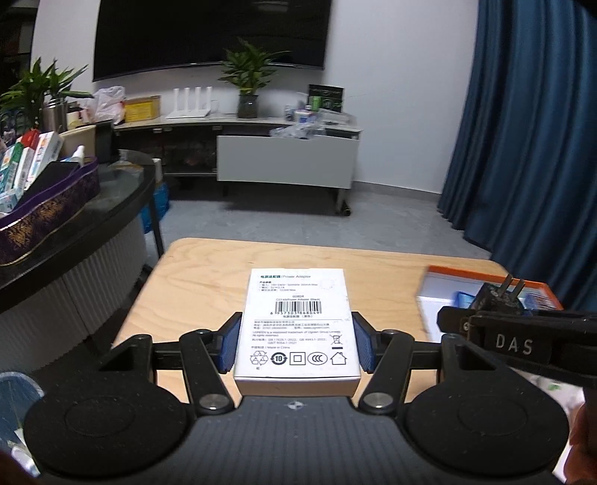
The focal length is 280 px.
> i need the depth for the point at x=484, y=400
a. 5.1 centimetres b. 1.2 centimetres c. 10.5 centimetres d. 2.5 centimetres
a
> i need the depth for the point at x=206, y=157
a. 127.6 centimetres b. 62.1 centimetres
a
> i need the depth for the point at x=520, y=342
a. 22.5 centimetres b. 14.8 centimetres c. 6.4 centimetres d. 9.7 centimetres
d
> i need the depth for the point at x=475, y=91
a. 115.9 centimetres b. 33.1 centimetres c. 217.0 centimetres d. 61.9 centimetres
a
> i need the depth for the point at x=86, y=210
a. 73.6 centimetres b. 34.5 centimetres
b
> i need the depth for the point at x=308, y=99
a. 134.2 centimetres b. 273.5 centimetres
a
